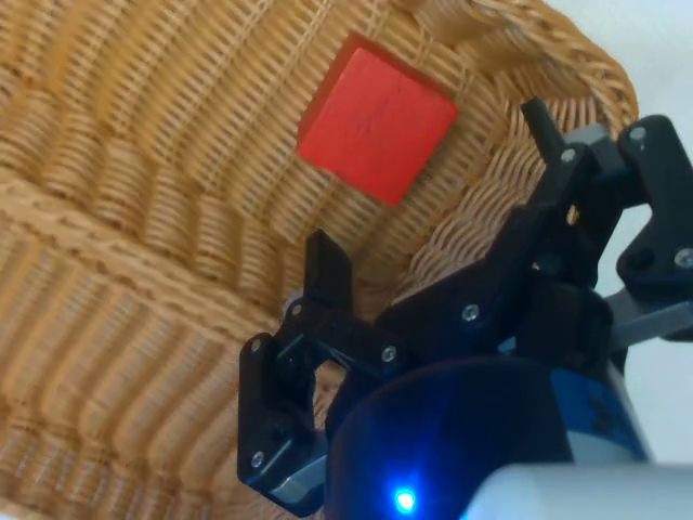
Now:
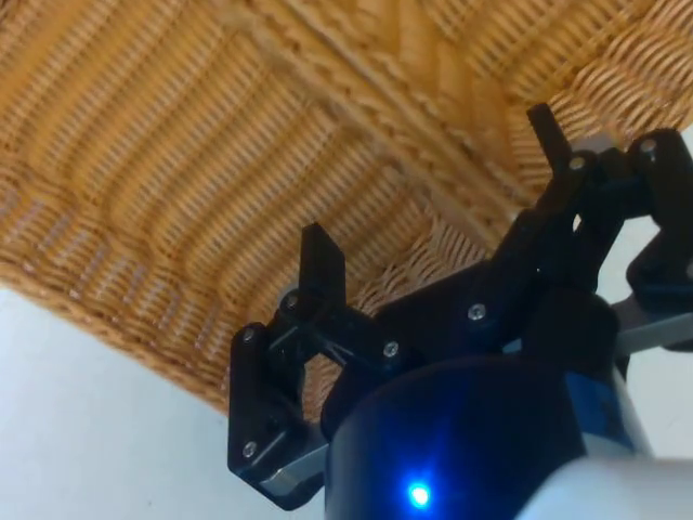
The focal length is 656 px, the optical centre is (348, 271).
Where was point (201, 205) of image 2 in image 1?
[117, 394]
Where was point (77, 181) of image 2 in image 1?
[6, 388]
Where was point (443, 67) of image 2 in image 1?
[288, 276]
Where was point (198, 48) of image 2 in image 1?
[87, 275]
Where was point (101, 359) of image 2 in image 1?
out of view
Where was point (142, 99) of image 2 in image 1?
[48, 319]
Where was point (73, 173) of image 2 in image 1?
[1, 383]
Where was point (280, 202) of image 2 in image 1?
[185, 382]
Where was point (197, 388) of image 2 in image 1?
out of view
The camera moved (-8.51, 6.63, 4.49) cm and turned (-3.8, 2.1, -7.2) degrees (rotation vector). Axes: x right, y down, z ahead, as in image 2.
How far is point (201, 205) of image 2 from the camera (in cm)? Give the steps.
Same point in image 1: (117, 394)
Lens distortion: small
Corrected for the turn = (117, 394) rotated by (3.8, -2.1, 7.2) degrees = (81, 320)
Disparity in x = 81 − 201 = -120 px
Pixels from centre = 81 − 348 = -267 px
Depth = (focal length × move right − pixels from centre × move ahead) / disparity = (656 × (-8.51) − (-267) × 4.49) / (-120) = (-5582.56 − (-1198.83)) / (-120) = -4383.73 / (-120) = 36.5 cm
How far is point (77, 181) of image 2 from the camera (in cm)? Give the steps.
Same point in image 1: (6, 388)
Lens distortion: small
Corrected for the turn = (6, 388) rotated by (3.8, -2.1, 7.2) degrees = (-32, 300)
Disparity in y = 300 − 181 = 119 px
Pixels from centre = 300 − 271 = 29 px
Depth = (focal length × move down − pixels from centre × move ahead) / disparity = (656 × 6.63 − 29 × 4.49) / 119 = (4349.28 − 130.21) / 119 = 4219.07 / 119 = 35.5 cm
